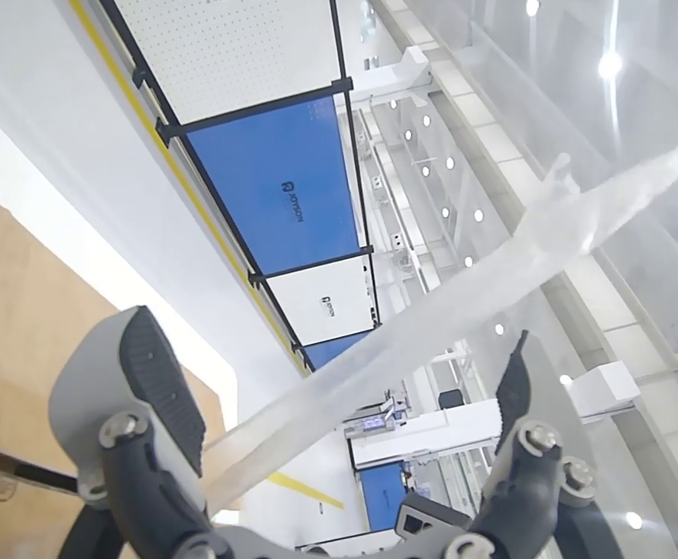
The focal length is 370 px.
Query: Tell me whether the surface at [308, 476] is closer to the camera than the surface at [341, 190].
Result: no
Query: Work out how far the surface at [308, 476] is from the surface at [342, 231]. (in feet)
Result: 8.2 feet
Query: Next, the distance between the surface at [254, 161] and the surface at [232, 257]. (in feet)
Result: 2.8 feet
Query: The surface at [316, 464] further away than the surface at [342, 231]?
Result: yes
